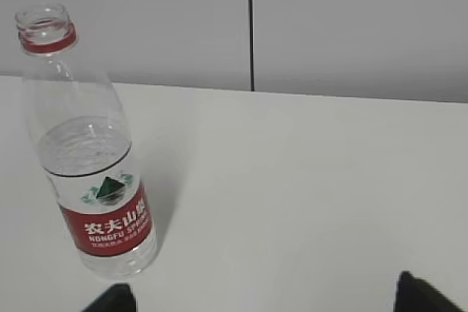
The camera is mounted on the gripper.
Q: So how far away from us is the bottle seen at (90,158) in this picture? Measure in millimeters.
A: About 349 mm.
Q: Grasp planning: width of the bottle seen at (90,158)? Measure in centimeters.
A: About 6.2 cm.
